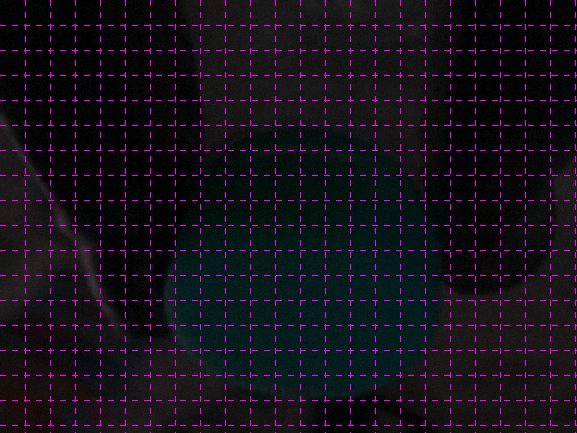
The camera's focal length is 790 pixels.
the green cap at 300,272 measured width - 27 millimetres
